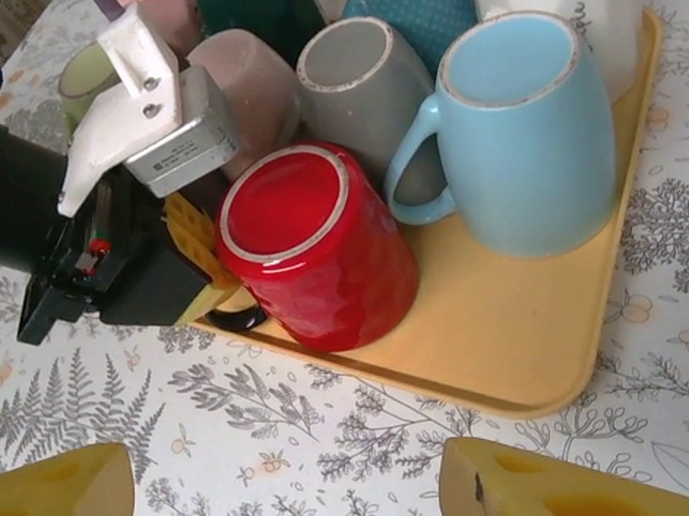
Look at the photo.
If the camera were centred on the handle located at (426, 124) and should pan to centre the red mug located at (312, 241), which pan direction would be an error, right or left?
right
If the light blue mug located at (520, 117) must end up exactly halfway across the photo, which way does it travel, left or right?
left
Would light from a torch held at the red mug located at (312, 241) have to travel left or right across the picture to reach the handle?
right
